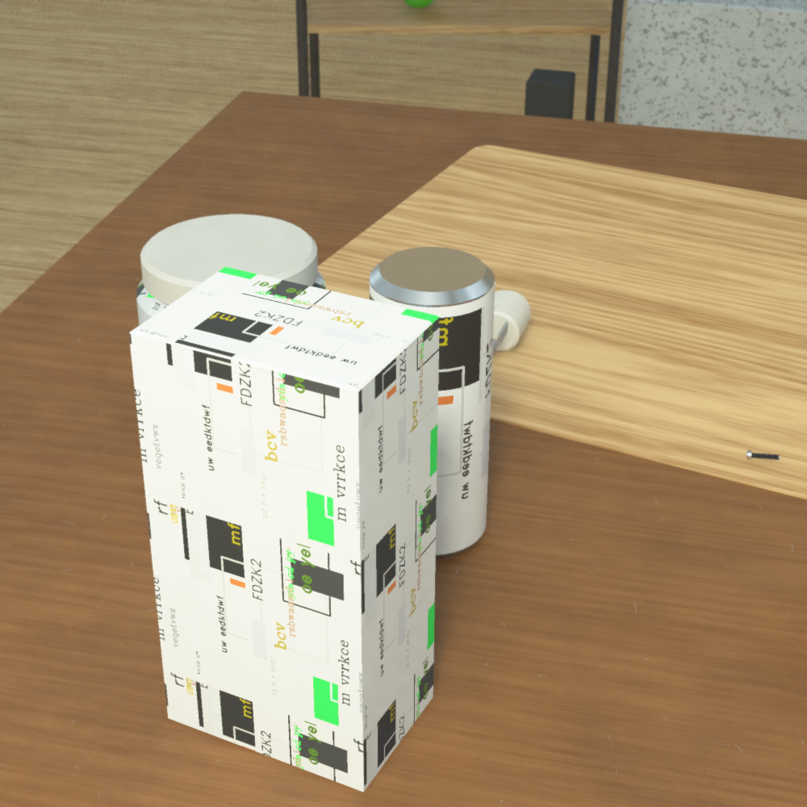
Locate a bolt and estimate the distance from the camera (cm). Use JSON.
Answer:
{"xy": [762, 456], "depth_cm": 74.2}

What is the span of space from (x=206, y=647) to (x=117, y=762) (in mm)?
58

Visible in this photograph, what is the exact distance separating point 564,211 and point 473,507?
405 millimetres

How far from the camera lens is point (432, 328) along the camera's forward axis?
1.649ft

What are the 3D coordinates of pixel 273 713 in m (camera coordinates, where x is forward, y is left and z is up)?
(0.549, 0.048, -0.115)

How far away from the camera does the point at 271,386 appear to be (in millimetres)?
476

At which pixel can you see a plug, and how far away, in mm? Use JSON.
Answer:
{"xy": [509, 319], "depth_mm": 828}

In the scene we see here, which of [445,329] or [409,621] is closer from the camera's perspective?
[409,621]

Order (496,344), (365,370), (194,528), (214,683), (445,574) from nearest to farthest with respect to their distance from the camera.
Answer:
1. (365,370)
2. (194,528)
3. (214,683)
4. (445,574)
5. (496,344)

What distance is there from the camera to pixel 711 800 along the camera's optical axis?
543mm

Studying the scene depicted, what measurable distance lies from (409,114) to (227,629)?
0.730 m

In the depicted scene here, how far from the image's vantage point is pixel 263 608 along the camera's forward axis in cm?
52.5

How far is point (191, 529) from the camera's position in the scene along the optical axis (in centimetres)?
52.4

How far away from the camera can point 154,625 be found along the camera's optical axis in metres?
0.630

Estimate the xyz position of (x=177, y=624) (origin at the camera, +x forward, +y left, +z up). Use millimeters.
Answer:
(551, 84, -82)

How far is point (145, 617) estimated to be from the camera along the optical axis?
635 millimetres

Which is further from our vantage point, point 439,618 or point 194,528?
point 439,618

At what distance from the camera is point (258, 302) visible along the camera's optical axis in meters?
0.513

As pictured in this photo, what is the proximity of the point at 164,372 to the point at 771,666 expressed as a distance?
0.283 metres
